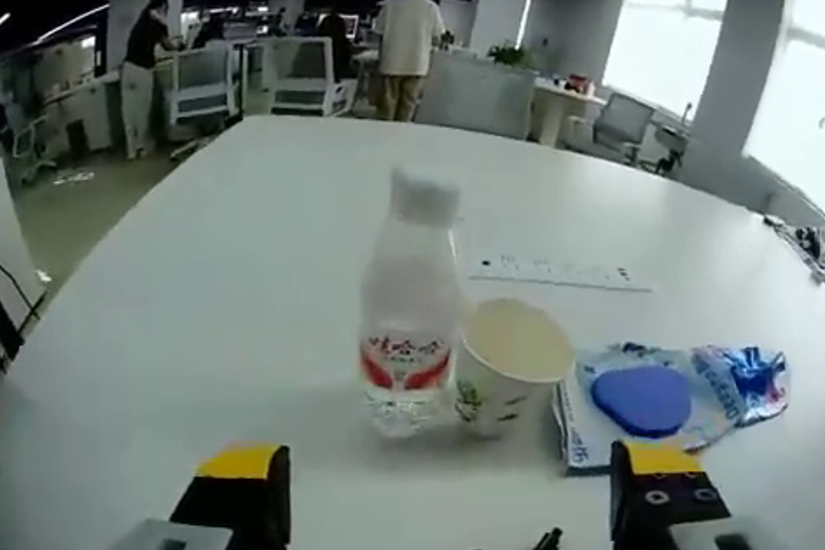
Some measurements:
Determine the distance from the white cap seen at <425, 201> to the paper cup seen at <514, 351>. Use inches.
4.6 in
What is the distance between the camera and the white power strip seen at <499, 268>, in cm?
41.7 cm
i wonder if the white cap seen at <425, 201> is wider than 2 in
nope
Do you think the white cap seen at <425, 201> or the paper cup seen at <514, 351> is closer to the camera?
the white cap
